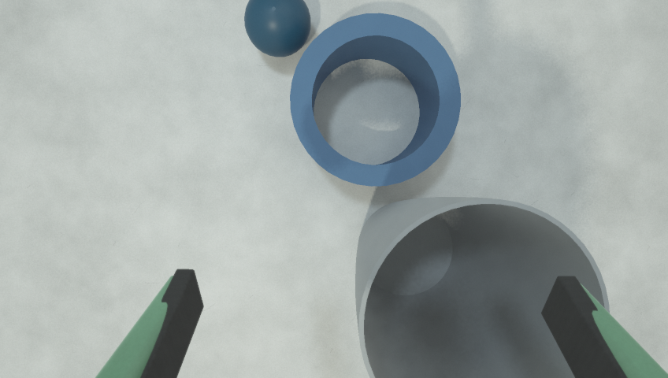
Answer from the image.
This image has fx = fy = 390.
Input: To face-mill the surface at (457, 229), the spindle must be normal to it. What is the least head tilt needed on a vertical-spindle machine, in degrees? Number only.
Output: 83
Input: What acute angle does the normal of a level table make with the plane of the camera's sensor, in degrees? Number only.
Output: 87
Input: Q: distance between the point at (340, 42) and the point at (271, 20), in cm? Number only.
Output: 4.4
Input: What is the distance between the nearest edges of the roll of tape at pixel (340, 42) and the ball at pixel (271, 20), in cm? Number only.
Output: 0.9
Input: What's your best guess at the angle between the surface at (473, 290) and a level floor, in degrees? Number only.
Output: 84
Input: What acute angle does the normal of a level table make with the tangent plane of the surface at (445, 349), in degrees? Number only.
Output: 5
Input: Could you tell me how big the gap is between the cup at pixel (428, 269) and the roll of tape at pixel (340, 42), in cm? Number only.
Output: 1.1
